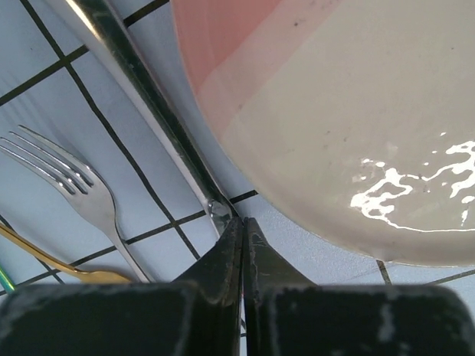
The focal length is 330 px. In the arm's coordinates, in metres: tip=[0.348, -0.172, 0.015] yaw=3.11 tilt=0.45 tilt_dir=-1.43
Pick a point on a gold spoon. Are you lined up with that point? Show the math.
Gold spoon: at (97, 275)
Going straight down, the gripper lands at: (243, 222)
Offset right in the image ≈ -0.079 m
Offset up in the image ≈ -0.038 m
Image right, in the arm's axes = (cos(yaw), sin(yaw)) = (cos(3.11), sin(3.11)) = (-1.000, 0.032)
Image up, in the arm's axes = (-sin(yaw), cos(yaw)) = (-0.032, -1.000)
Move = offset right * image right + offset up * image up = -0.079 * (-1.000, 0.032) + (-0.038) * (-0.032, -1.000) = (0.080, 0.035) m
Goal = tip + move = (0.348, -0.172) + (0.080, 0.035) = (0.428, -0.137) m
Length of the move = sqrt(0.080^2 + 0.035^2) = 0.087 m
Lined up (within 0.02 m)? 0.087 >= 0.02, so no
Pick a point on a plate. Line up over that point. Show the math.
Plate: at (384, 105)
Going straight down, the gripper lands at: (243, 222)
Offset right in the image ≈ 0.052 m
Offset up in the image ≈ 0.055 m
Image right, in the arm's axes = (cos(yaw), sin(yaw)) = (cos(3.11), sin(3.11)) = (-1.000, 0.032)
Image up, in the arm's axes = (-sin(yaw), cos(yaw)) = (-0.032, -1.000)
Move = offset right * image right + offset up * image up = 0.052 * (-1.000, 0.032) + 0.055 * (-0.032, -1.000) = (-0.054, -0.053) m
Goal = tip + move = (0.348, -0.172) + (-0.054, -0.053) = (0.294, -0.225) m
Length of the move = sqrt((-0.054)^2 + (-0.053)^2) = 0.076 m
Lined up to begin with (within 0.02 m)? 0.076 >= 0.02, so no
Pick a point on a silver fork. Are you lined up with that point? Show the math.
Silver fork: at (38, 153)
Going straight down, the gripper lands at: (243, 222)
Offset right in the image ≈ -0.092 m
Offset up in the image ≈ 0.031 m
Image right, in the arm's axes = (cos(yaw), sin(yaw)) = (cos(3.11), sin(3.11)) = (-1.000, 0.032)
Image up, in the arm's axes = (-sin(yaw), cos(yaw)) = (-0.032, -1.000)
Move = offset right * image right + offset up * image up = -0.092 * (-1.000, 0.032) + 0.031 * (-0.032, -1.000) = (0.091, -0.034) m
Goal = tip + move = (0.348, -0.172) + (0.091, -0.034) = (0.439, -0.206) m
Length of the move = sqrt(0.091^2 + (-0.034)^2) = 0.097 m
Lined up (within 0.02 m)? 0.097 >= 0.02, so no
